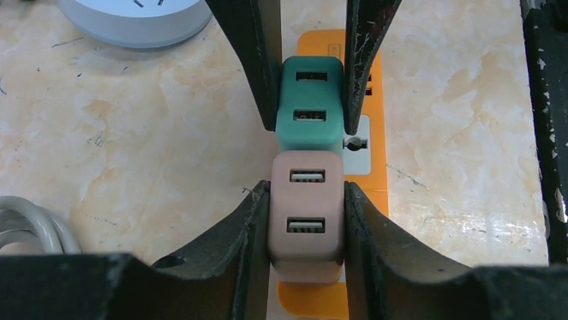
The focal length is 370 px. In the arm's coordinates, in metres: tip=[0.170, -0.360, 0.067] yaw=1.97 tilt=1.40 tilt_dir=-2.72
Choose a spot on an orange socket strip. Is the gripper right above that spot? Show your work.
Orange socket strip: pixel (310, 302)
Spot straight below the gripper: (307, 192)
Gap right in the picture ≈ -0.002 m
Gap up in the picture ≈ -0.038 m
Picture right, in the arm's axes = (cos(yaw), sin(yaw)) = (cos(1.97), sin(1.97)) = (-0.389, 0.921)
Picture up, in the arm's axes = (-sin(yaw), cos(yaw)) = (-0.921, -0.389)
Move = gap right · picture right + gap up · picture up = -0.002 · (-0.389, 0.921) + (-0.038) · (-0.921, -0.389) = (0.036, 0.013) m
New position = tip + move = (0.170, -0.360) + (0.036, 0.013) = (0.206, -0.347) m
Distance to move = √(0.036² + 0.013²) = 0.038 m
Lined up (within 0.02 m)? 0.038 ≥ 0.02, so no
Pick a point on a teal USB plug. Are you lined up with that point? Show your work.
Teal USB plug: pixel (310, 122)
Spot straight below the gripper: (307, 192)
Gap right in the picture ≈ 0.005 m
Gap up in the picture ≈ 0.019 m
Picture right, in the arm's axes = (cos(yaw), sin(yaw)) = (cos(1.97), sin(1.97)) = (-0.389, 0.921)
Picture up, in the arm's axes = (-sin(yaw), cos(yaw)) = (-0.921, -0.389)
Move = gap right · picture right + gap up · picture up = 0.005 · (-0.389, 0.921) + 0.019 · (-0.921, -0.389) = (-0.019, -0.003) m
New position = tip + move = (0.170, -0.360) + (-0.019, -0.003) = (0.151, -0.363) m
Distance to move = √((-0.019)² + (-0.003)²) = 0.019 m
Lined up (within 0.02 m)? 0.019 < 0.02, so yes
